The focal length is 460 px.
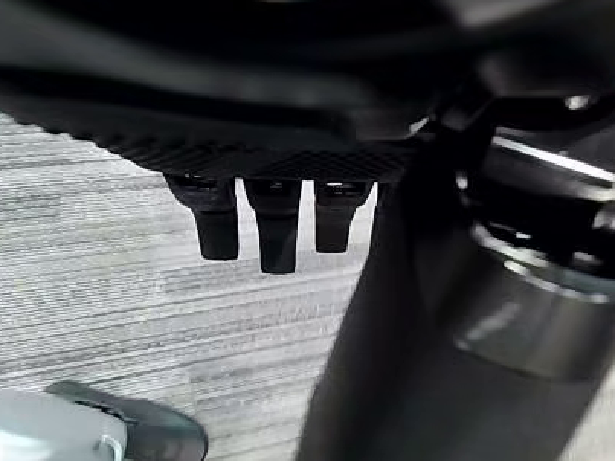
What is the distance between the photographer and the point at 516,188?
0.216 feet

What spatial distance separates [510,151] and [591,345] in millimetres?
29

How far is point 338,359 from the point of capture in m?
0.084

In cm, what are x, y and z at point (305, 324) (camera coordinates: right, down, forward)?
(-0.2, 11.9, 57.7)

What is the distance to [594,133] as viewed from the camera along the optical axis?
0.063m

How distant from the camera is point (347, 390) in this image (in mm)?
80

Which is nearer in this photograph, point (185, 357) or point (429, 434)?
point (429, 434)

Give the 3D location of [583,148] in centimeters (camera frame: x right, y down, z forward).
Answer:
(3.9, -1.1, 6.5)

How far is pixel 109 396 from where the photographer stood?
544mm

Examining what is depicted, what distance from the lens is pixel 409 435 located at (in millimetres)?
75

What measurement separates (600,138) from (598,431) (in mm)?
757

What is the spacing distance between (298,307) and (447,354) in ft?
1.703

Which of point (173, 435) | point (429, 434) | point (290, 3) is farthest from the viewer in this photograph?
point (173, 435)

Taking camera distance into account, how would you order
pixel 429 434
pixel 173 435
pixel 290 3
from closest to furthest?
pixel 290 3, pixel 429 434, pixel 173 435

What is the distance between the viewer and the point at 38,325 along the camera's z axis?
0.540 meters

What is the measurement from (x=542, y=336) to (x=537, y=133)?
2.8cm

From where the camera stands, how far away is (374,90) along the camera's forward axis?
0.201 feet

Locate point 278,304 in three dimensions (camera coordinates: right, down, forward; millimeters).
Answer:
(-36, 93, 574)

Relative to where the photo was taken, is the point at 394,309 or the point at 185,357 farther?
the point at 185,357

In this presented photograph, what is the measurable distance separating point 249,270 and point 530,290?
20.69 inches

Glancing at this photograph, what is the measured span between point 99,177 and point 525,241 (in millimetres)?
568

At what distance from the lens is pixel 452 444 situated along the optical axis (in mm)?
73

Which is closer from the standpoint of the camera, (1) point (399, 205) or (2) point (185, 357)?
(1) point (399, 205)
